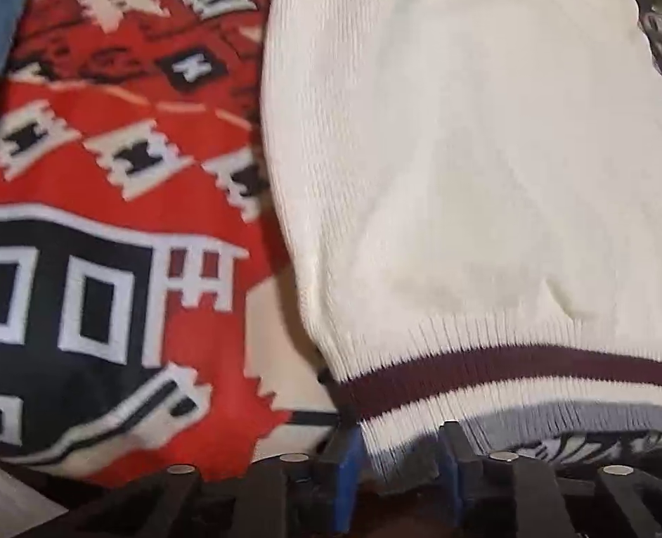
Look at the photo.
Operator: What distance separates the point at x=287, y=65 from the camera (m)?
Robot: ~0.204 m.
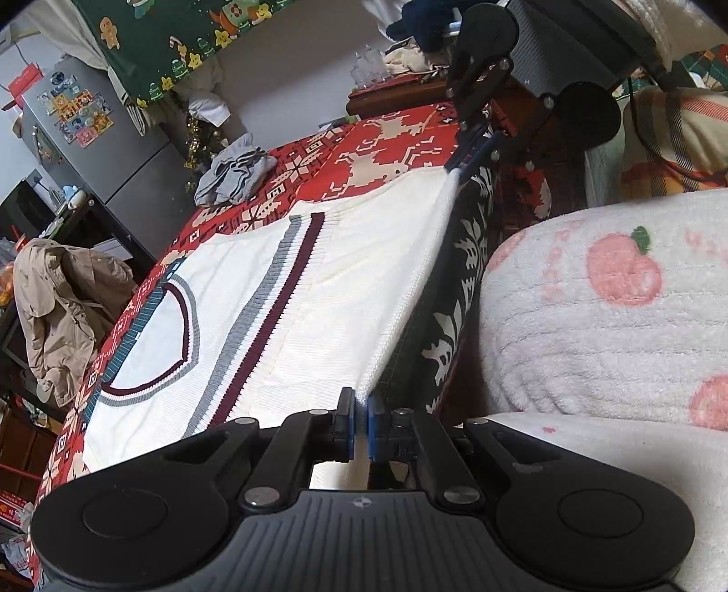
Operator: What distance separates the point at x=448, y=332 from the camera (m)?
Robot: ~0.215 m.
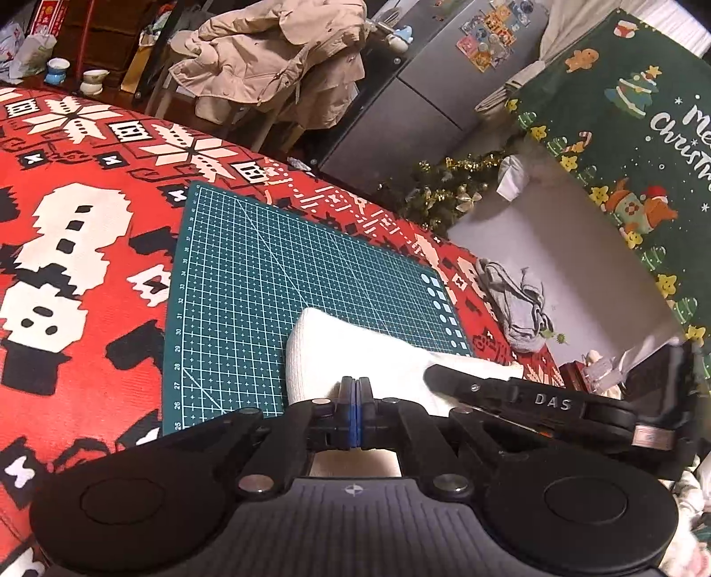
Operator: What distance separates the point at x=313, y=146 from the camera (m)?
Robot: ~1.500 m.
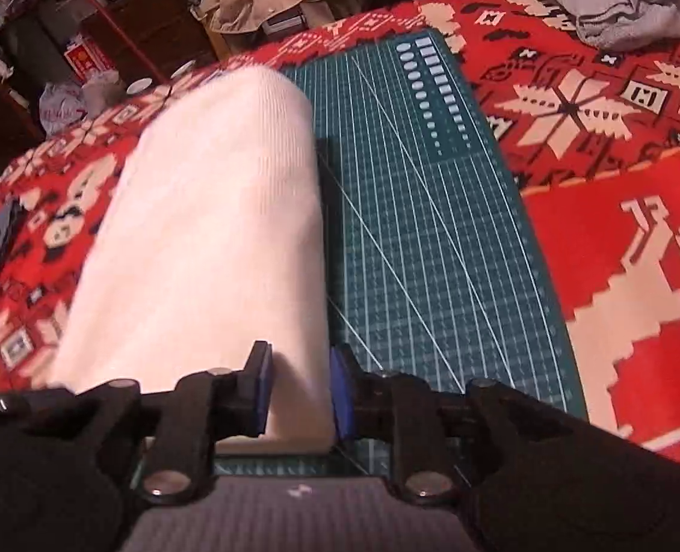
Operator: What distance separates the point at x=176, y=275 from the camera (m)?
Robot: ~0.197 m.
